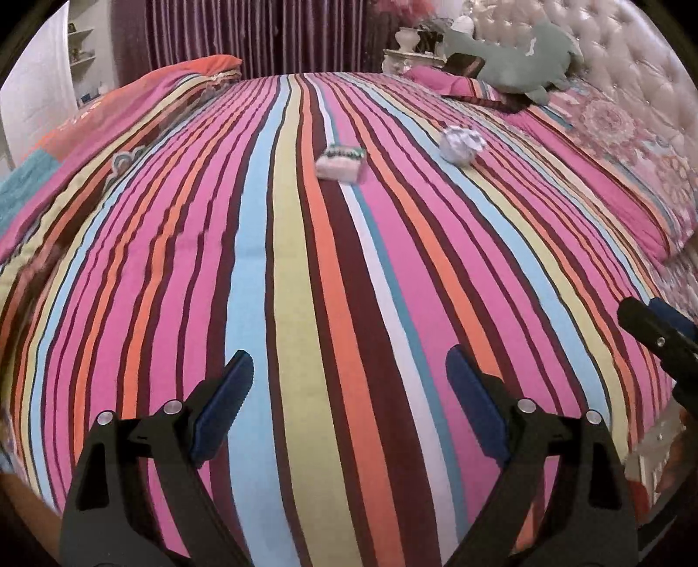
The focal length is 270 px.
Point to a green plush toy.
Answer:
[515,57]

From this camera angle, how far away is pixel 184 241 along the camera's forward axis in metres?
0.23

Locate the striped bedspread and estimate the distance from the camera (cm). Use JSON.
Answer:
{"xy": [306, 262], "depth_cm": 22.1}

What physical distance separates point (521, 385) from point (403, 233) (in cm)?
17.0

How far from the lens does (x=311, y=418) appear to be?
14.5cm

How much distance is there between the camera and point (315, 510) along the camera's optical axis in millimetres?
110

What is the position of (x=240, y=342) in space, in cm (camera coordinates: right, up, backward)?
(-7.6, -4.1, -17.3)

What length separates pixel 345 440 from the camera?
0.14 metres

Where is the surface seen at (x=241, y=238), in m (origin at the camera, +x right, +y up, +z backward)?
(-0.102, 0.043, -0.237)

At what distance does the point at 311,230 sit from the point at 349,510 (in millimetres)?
226

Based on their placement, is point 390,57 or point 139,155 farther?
point 390,57

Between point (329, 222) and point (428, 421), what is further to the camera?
point (329, 222)

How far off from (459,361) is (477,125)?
66.8 cm

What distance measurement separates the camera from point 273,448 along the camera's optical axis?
0.13 metres

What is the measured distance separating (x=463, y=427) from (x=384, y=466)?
0.06 metres

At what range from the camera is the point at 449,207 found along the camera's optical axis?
0.28 m

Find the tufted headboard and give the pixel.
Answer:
(633,66)

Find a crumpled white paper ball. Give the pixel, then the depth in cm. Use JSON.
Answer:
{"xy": [460, 144], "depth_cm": 32.4}

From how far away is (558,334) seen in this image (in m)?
0.18

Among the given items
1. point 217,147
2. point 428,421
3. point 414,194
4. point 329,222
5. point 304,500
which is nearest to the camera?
point 304,500

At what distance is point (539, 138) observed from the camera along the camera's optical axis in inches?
21.61
